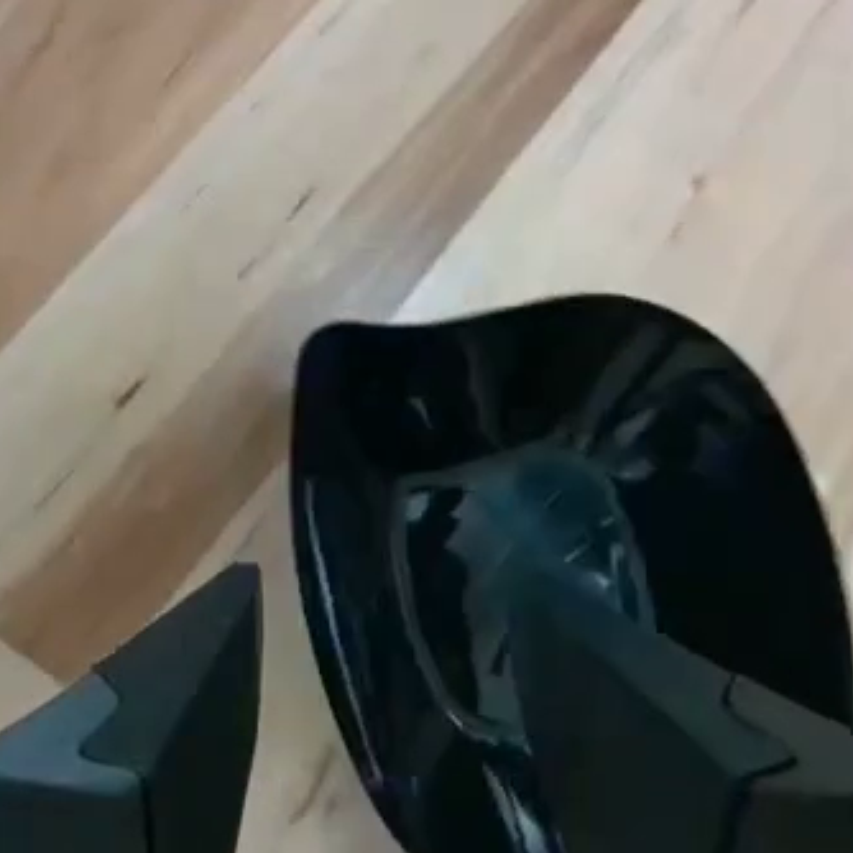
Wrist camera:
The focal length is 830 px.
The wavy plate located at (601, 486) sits 14 centimetres from the camera.
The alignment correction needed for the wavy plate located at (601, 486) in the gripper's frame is 4 centimetres right and 0 centimetres up.
